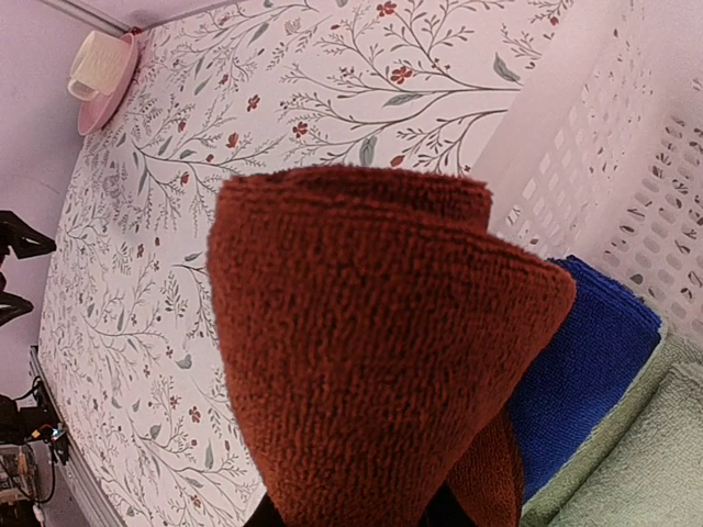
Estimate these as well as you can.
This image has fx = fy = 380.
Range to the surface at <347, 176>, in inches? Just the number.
2.1
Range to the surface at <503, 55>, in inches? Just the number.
8.2
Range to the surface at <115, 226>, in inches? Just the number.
16.8
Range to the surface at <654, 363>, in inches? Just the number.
4.5
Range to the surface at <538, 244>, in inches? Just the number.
5.5
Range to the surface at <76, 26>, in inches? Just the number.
19.8
